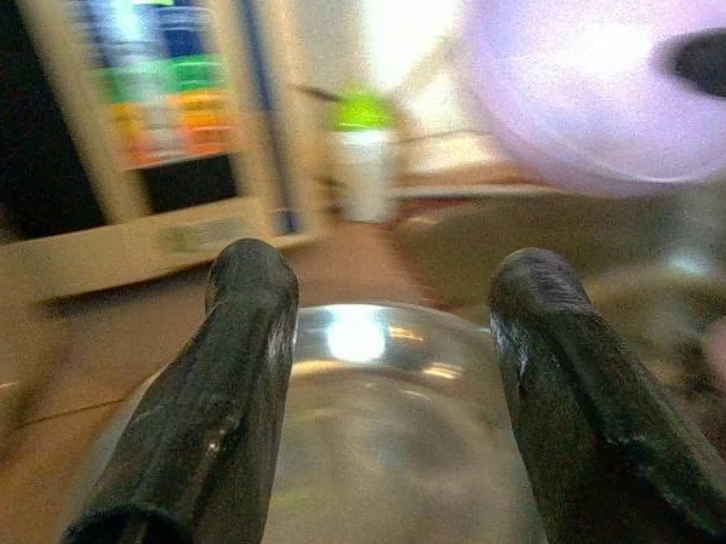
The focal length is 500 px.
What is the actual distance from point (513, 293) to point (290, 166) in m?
0.267

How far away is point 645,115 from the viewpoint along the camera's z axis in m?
0.256

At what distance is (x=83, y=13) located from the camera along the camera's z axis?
0.264 m

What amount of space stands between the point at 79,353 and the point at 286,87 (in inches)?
8.36

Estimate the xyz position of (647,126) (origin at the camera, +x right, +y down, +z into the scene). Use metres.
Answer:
(0.149, -0.076, 0.256)

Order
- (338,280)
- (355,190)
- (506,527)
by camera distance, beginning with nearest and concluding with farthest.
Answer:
1. (506,527)
2. (338,280)
3. (355,190)

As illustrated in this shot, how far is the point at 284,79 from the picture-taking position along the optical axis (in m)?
0.312

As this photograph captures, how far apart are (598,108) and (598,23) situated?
0.146ft

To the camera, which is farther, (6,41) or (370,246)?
(370,246)

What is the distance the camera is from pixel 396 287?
0.342 m

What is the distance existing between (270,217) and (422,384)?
0.171m

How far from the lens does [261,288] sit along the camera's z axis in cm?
8.5

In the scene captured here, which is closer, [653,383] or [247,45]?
[653,383]

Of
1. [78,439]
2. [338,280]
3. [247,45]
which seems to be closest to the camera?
[78,439]

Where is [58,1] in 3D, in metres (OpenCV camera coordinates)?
(-0.164, -0.146, 0.258)

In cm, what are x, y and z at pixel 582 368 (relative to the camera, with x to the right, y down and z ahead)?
(3.0, 1.3, 6.6)

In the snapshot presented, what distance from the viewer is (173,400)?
0.061 metres

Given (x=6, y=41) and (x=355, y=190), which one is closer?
(x=6, y=41)

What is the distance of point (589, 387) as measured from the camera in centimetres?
6.4

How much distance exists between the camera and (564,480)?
69mm

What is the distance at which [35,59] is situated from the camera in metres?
0.266

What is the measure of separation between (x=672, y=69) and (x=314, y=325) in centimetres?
22.4

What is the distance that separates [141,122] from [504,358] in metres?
0.280
